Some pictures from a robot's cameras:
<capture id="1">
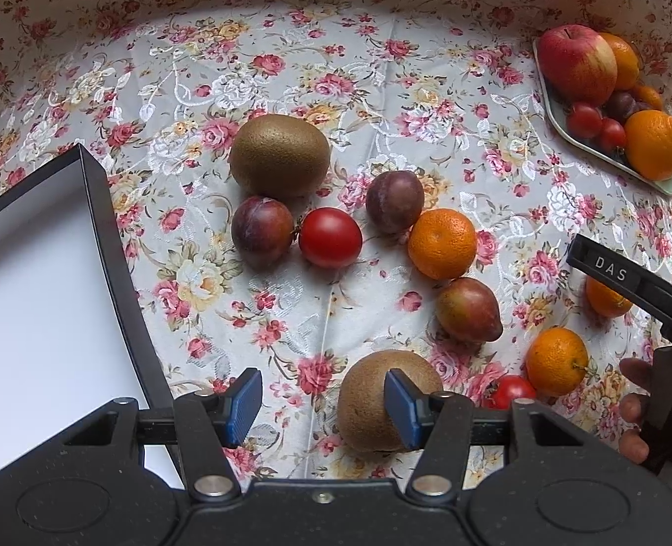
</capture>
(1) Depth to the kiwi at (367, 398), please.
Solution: 15.9 cm
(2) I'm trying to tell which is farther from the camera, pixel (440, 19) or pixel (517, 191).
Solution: pixel (440, 19)
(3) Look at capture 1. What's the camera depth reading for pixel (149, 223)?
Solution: 20.8 cm
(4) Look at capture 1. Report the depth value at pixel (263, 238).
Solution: 18.4 cm
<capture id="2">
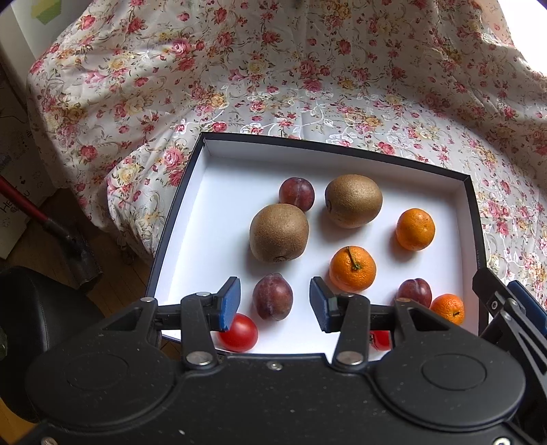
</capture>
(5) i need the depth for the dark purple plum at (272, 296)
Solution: 18.0 cm
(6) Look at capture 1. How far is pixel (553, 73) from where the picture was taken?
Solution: 23.7 cm
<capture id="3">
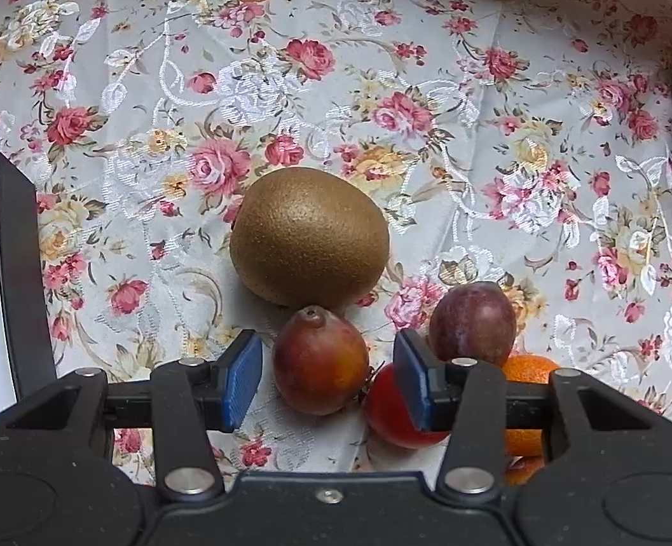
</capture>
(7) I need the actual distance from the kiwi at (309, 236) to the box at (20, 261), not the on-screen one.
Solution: 10.7 cm
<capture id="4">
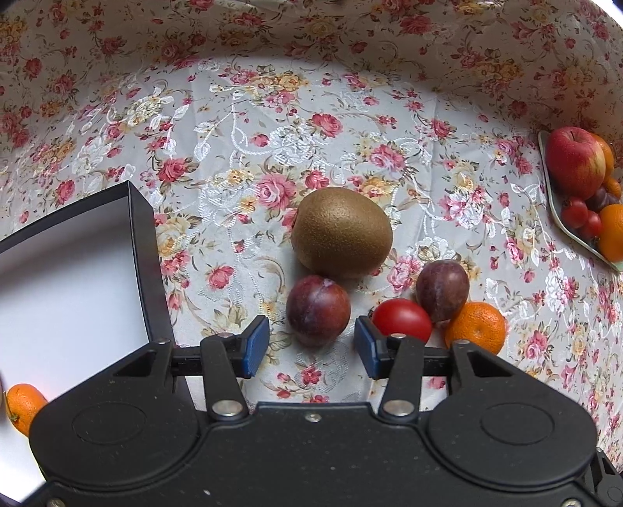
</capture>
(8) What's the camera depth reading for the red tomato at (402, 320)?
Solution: 14.1 cm
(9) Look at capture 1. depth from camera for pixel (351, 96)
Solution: 24.1 cm
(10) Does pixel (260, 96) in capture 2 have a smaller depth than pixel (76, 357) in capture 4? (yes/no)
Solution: no
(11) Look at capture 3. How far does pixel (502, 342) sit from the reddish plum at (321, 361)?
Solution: 6.6 cm
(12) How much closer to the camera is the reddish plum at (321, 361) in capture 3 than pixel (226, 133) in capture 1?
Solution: 7.4 cm
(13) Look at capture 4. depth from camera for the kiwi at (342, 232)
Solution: 14.2 cm
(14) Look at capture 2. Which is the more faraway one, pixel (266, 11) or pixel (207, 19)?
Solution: pixel (266, 11)
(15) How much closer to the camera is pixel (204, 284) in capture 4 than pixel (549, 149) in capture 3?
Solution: 5.5 cm
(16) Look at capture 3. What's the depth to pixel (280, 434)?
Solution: 17.2 cm
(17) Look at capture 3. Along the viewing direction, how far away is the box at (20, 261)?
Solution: 14.6 cm
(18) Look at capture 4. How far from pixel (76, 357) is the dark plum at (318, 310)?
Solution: 16.4 cm
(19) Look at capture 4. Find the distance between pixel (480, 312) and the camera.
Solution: 14.9 cm
